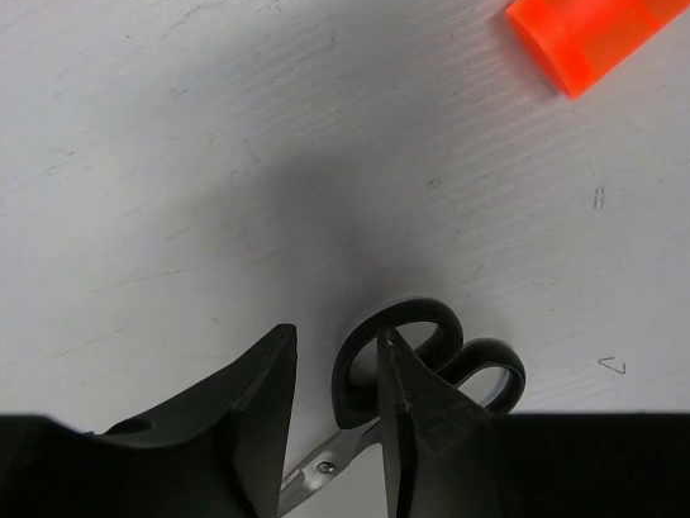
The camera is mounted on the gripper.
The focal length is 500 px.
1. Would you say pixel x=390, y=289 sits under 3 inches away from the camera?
no
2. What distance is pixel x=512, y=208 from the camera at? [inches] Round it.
6 inches
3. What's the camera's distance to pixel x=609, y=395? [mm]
183 millimeters
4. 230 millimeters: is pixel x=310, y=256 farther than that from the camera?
no
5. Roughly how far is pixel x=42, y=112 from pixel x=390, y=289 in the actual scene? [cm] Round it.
11 centimeters
